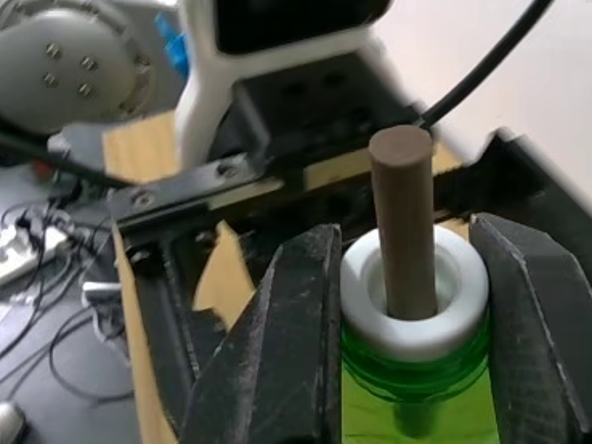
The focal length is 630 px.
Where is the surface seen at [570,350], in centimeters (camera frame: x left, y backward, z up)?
(-2.9, -6.4, -1.4)

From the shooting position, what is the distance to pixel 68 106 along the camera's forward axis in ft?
0.776

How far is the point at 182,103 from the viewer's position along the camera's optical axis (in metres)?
0.164

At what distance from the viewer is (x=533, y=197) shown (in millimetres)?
151

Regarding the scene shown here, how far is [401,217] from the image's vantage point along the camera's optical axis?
0.253 ft

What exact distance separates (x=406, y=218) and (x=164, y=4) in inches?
6.25

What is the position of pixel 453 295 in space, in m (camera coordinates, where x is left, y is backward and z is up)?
(-0.022, -0.087, -0.010)

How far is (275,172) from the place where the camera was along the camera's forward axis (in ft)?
0.469

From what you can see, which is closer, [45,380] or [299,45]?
[299,45]

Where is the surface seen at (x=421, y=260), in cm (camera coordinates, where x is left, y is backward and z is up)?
(-1.6, -8.0, -0.5)

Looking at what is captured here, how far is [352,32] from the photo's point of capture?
148 mm

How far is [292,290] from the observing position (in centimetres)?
7.7

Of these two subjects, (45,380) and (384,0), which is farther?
(45,380)

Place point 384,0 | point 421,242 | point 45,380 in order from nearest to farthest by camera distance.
point 421,242 → point 384,0 → point 45,380

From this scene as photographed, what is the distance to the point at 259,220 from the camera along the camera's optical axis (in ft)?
0.501

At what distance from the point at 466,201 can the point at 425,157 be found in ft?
0.327

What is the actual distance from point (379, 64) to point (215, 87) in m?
0.042

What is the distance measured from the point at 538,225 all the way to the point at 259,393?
0.102m

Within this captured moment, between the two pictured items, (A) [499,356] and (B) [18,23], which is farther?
(B) [18,23]

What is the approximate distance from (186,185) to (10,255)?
140.6cm

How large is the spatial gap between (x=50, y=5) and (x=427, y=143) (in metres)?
0.178

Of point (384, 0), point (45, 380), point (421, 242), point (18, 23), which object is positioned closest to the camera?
point (421, 242)

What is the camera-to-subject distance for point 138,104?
0.235 meters
